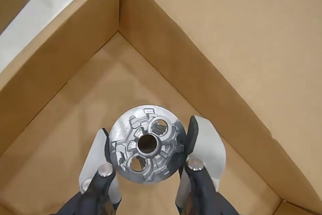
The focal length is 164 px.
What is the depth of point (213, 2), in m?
0.110
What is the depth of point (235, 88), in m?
0.119
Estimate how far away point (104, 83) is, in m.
0.168
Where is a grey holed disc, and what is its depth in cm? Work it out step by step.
Position in the image: (146, 144)
Edges: (147, 105), (147, 182)
Span in the image = 182 - 105 = 77 px
True span ≈ 5.6 cm
Distance = focal length × true span / span in the image = 164 × 5.6 / 77 = 11.9 cm
